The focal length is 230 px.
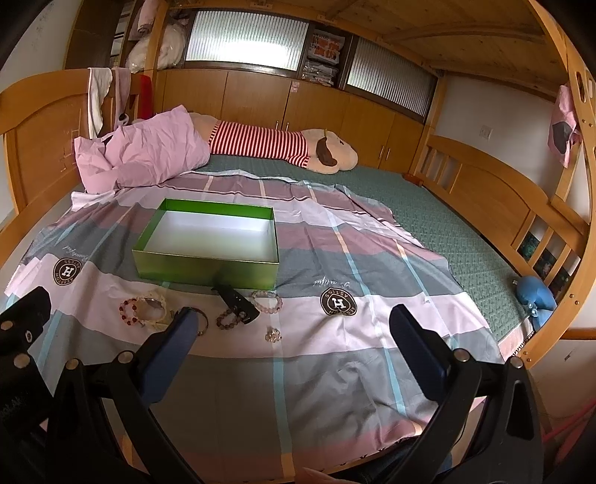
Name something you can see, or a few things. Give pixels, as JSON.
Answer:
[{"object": "dark bead bracelet", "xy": [229, 319]}, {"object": "pale pink bead bracelet", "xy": [266, 300]}]

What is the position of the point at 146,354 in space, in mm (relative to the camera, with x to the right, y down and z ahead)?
(-56, 42, 66)

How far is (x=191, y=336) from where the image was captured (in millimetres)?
97

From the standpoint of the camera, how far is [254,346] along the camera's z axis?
1.111ft

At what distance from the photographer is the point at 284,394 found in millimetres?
279

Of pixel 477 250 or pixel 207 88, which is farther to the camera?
pixel 207 88

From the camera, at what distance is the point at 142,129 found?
0.672 metres

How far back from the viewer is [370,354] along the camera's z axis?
0.360 metres

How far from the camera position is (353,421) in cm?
25.2

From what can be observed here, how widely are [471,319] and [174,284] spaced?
0.735 meters

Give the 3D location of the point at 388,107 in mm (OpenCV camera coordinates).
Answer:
(682, -981, 1356)

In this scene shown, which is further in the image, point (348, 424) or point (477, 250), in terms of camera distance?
point (477, 250)

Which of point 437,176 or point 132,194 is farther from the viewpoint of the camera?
point 437,176

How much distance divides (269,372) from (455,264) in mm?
756

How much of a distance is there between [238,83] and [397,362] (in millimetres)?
1478

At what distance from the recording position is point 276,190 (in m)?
0.848

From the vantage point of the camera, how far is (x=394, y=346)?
0.382 metres

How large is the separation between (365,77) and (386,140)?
19.56 inches
